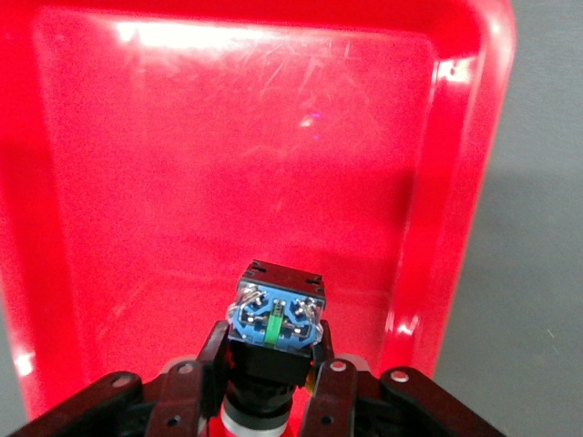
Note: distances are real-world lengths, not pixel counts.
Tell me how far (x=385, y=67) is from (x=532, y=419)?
26.2 centimetres

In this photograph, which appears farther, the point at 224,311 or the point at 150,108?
the point at 224,311

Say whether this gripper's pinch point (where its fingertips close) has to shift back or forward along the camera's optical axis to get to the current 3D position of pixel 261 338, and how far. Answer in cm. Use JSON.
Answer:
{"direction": "back", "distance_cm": 3.0}

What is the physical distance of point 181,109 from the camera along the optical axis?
0.648 feet

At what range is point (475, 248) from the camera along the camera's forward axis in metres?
0.213

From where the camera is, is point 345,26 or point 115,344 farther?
point 115,344

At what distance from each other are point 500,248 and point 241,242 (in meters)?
0.157

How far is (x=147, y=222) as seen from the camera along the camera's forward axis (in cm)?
22.2

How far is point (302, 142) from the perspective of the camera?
198 millimetres

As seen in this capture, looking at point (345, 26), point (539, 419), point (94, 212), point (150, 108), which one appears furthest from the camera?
point (539, 419)

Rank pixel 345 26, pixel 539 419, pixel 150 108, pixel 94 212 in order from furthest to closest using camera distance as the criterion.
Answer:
pixel 539 419, pixel 94 212, pixel 150 108, pixel 345 26

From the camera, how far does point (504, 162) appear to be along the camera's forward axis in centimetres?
19.5

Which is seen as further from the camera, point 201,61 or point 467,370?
point 467,370

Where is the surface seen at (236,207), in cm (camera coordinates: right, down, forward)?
(-3.5, -0.9, 21.4)

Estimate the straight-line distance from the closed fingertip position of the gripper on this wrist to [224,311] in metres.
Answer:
0.083

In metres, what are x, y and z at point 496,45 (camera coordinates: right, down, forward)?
(0.087, -0.076, 0.150)

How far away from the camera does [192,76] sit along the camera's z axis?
0.628 feet

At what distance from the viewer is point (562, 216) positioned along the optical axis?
20.2cm

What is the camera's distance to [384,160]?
198 mm

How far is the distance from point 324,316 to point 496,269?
4.36 inches

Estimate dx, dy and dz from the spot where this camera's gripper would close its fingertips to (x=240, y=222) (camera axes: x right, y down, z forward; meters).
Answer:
(-0.023, -0.062, 0.053)

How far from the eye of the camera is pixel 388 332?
0.232m

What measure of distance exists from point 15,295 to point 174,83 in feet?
0.537

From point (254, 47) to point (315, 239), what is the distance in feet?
0.369

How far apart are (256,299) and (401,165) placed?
11.6cm

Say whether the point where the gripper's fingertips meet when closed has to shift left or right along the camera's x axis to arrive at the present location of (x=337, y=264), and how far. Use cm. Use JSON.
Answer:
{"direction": "right", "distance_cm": 3.7}

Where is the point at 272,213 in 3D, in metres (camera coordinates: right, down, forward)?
(-0.013, -0.005, 0.213)
